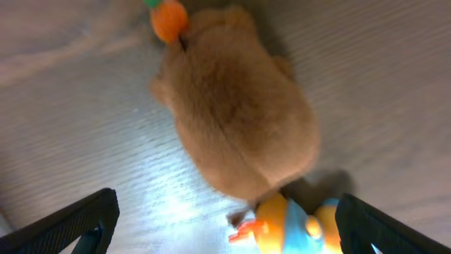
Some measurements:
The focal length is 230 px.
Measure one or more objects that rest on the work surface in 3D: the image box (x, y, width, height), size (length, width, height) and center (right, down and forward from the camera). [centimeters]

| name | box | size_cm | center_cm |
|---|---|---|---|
| brown plush toy | [151, 6, 168, 196] | [10.1, 8.0, 7.9] | [1.0, -1.9, 14.4] |

